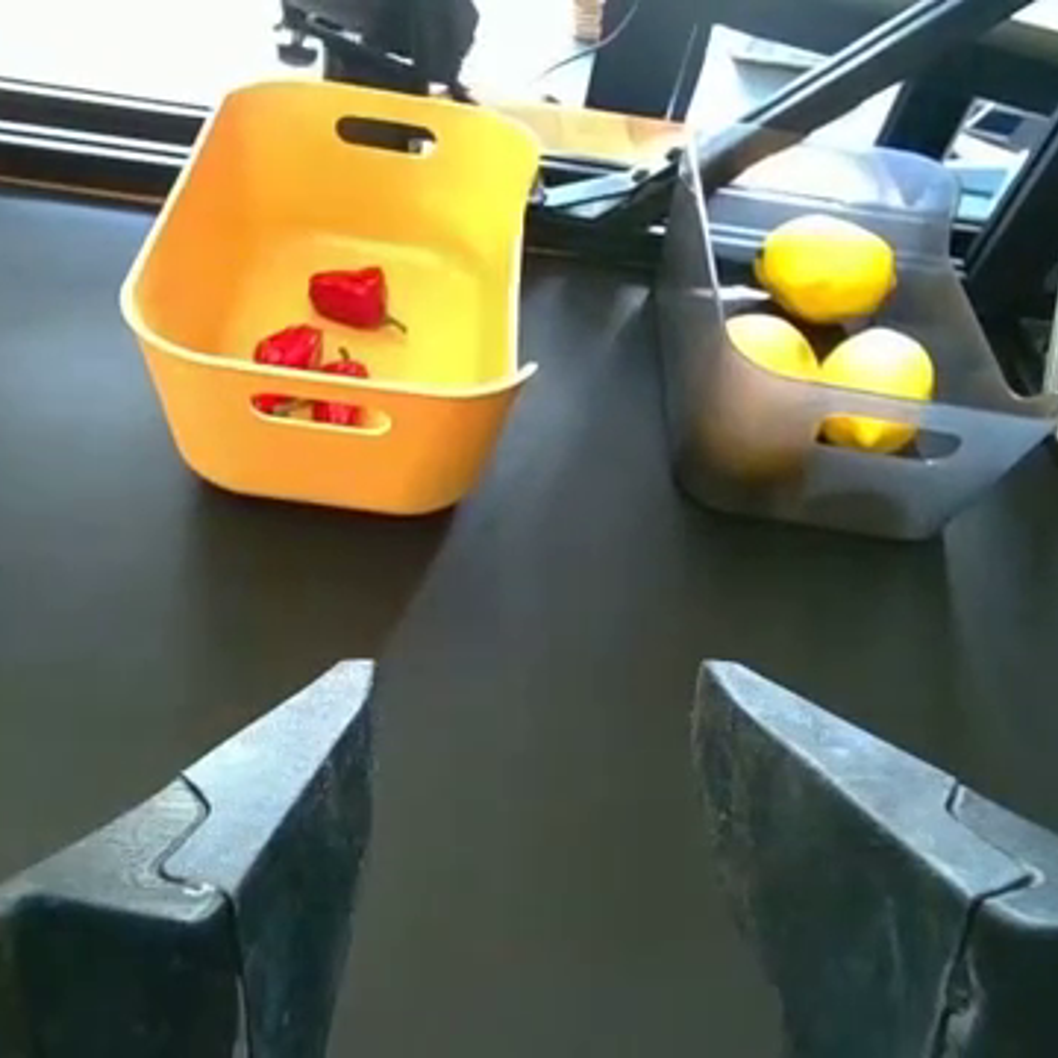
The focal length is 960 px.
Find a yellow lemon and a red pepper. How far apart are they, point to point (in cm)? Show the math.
Yellow lemon: at (824, 263), depth ≈ 45.8 cm
Red pepper: at (348, 295), depth ≈ 42.9 cm
Gap across the image ≈ 22.7 cm
Depth gap = 45.8 - 42.9 = 2.9 cm
Total distance = √(gap across the image² + depth gap²) = √(22.7² + 2.9²) = 22.9 cm
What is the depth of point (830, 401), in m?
0.341
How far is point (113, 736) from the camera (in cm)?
30.0
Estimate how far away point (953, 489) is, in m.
0.374
